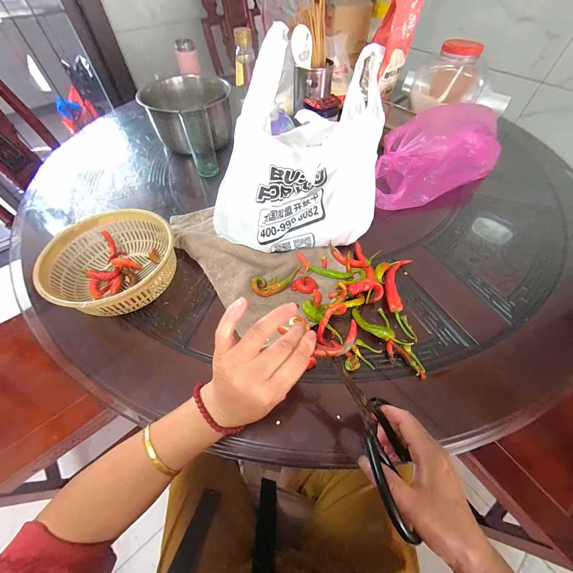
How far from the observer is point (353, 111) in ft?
1.170

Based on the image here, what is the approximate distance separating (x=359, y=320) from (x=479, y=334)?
18.5cm

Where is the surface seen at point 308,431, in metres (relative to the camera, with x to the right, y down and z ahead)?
(0.028, 0.186, 0.324)

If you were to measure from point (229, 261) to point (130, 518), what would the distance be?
0.339 m

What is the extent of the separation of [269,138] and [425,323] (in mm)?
366

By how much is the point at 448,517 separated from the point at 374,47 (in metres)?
0.470

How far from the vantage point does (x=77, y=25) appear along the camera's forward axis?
1278 mm

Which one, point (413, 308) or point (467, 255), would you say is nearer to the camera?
point (413, 308)

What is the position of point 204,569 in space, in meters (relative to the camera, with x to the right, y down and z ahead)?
(-0.121, 0.420, 0.376)

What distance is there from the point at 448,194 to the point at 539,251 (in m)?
0.210

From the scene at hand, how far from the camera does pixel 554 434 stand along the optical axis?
60.0cm

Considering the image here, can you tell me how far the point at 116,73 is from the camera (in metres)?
1.471

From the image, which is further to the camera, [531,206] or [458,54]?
[458,54]

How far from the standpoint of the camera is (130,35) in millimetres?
1385

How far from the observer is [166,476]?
250mm

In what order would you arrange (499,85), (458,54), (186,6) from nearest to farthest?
(458,54) < (499,85) < (186,6)

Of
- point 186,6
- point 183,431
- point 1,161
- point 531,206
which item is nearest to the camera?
point 183,431

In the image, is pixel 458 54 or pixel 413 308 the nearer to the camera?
pixel 413 308

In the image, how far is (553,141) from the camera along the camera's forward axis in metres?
0.945

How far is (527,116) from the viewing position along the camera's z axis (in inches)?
37.36

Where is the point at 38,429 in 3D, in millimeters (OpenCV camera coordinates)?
(-605, 350, 618)

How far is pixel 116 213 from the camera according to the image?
0.449 meters

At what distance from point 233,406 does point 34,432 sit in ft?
2.391
